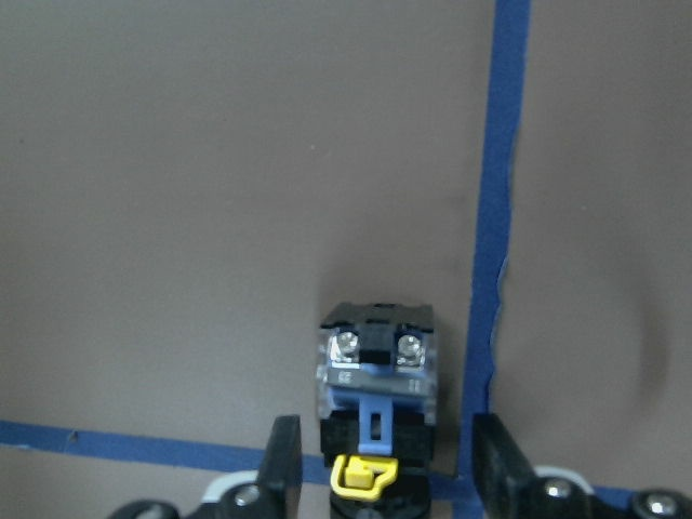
Is the button less than 3.4 cm away from the gripper tips or not? Answer: No
